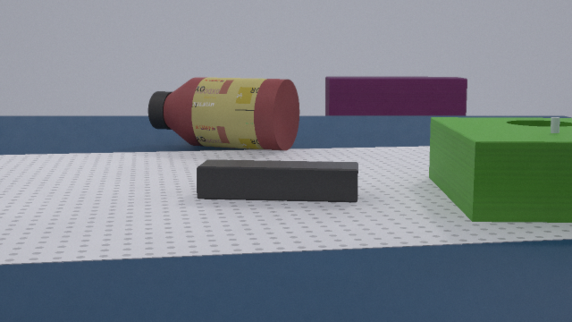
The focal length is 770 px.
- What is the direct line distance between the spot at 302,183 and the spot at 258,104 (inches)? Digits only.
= 7.0
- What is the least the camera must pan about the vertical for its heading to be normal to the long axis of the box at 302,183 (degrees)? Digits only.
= 5
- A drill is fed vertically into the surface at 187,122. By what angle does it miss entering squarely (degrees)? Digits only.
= 76
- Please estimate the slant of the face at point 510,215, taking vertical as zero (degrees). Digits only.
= 0
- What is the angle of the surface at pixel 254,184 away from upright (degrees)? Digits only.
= 0
